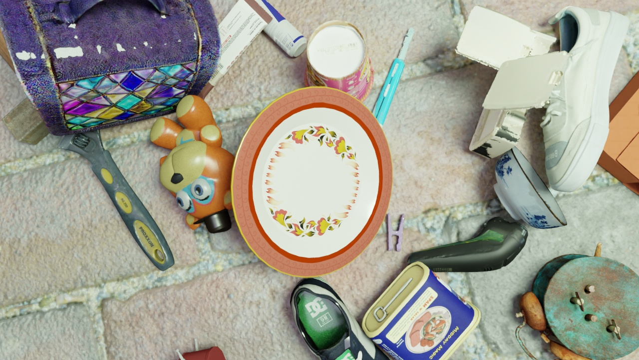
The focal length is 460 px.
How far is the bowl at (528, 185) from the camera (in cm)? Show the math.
Opposite edges: (504, 153), (558, 227)
True span across the view ≈ 11.2 cm
Apparent span = √((558 - 504)² + (227 - 153)²) = 92 px
Distance from the camera = focal length · true span / apparent span = 460 · 11.2 / 92 = 56.0 cm
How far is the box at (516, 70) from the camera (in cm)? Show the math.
Opposite edges: (525, 25), (470, 151)
True span across the view ≈ 15.6 cm
Apparent span = √((525 - 470)² + (151 - 25)²) = 137 px
Distance from the camera = focal length · true span / apparent span = 460 · 15.6 / 137 = 52.4 cm
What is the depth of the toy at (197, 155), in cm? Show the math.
Opposite edges: (163, 116), (220, 232)
True span across the view ≈ 16.7 cm
Apparent span = √((220 - 163)² + (232 - 116)²) = 129 px
Distance from the camera = focal length · true span / apparent span = 460 · 16.7 / 129 = 59.6 cm
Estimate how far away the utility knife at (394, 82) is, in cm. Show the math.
Opposite edges: (411, 28), (377, 120)
True span across the view ≈ 13.5 cm
Apparent span = √((411 - 377)² + (120 - 28)²) = 98 px
Distance from the camera = focal length · true span / apparent span = 460 · 13.5 / 98 = 63.4 cm
